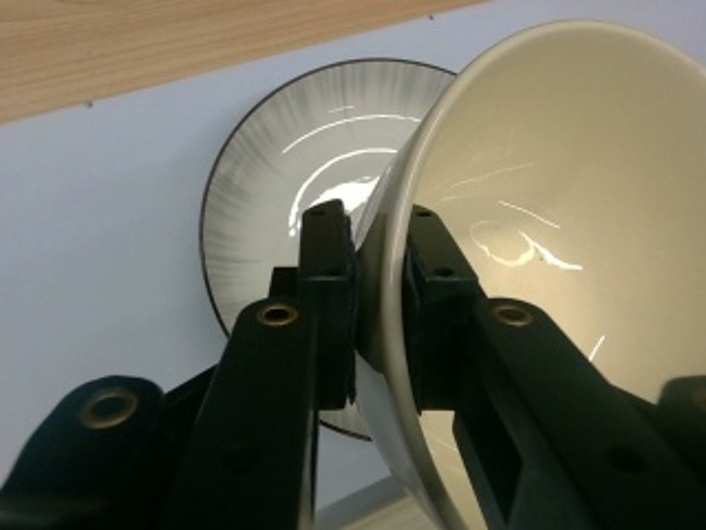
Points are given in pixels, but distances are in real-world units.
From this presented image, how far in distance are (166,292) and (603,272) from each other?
183 mm

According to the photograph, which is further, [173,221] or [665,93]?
[173,221]

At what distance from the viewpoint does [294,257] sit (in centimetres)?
23.1

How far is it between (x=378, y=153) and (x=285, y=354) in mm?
197

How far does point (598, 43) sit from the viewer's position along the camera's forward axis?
117 mm

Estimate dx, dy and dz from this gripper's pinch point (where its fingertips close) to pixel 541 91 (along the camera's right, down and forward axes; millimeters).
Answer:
(51, -42, 23)

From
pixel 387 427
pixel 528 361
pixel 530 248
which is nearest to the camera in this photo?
pixel 528 361

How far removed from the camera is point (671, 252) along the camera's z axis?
0.160 metres

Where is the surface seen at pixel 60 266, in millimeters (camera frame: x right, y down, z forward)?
(-136, 1, 216)

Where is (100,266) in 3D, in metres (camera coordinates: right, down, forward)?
(-0.119, 0.001, 0.219)

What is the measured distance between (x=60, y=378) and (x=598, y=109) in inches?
9.04

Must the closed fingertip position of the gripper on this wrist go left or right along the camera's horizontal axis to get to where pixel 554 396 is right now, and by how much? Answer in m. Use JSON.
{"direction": "right", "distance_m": 0.024}

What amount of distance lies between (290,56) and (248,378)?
244mm

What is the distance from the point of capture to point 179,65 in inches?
10.78

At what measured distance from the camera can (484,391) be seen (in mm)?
73

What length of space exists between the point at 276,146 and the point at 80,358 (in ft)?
0.436

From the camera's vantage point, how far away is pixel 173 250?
0.228m

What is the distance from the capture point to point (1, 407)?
197mm

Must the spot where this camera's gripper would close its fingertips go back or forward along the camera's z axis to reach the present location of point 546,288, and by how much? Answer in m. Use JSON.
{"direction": "forward", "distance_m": 0.066}

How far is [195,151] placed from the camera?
24.2 cm

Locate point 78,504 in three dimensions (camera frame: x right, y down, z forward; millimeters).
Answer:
(-27, 23, 45)

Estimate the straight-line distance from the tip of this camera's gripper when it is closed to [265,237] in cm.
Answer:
12.8

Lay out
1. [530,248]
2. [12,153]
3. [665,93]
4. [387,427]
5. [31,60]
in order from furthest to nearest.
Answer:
1. [31,60]
2. [12,153]
3. [530,248]
4. [665,93]
5. [387,427]

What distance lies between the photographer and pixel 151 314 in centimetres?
21.8

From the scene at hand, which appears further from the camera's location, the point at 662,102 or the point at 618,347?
the point at 618,347

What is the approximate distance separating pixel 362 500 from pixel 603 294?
0.134 meters

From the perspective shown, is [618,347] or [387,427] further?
[618,347]
